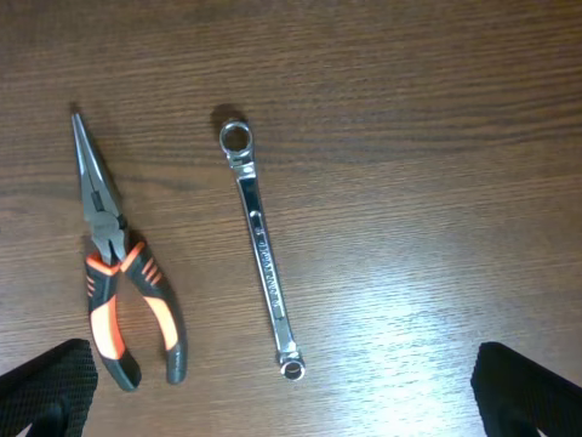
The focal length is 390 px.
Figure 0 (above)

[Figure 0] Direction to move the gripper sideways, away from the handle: right.
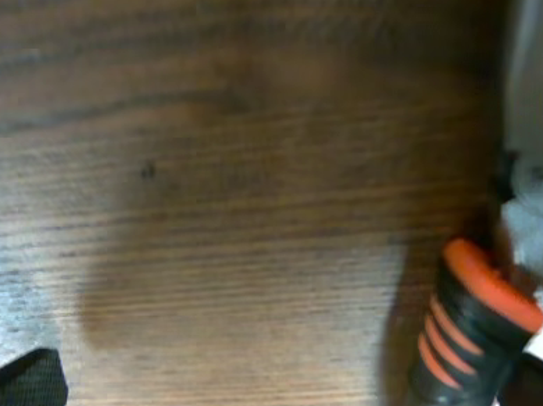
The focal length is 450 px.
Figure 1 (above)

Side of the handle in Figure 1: right.
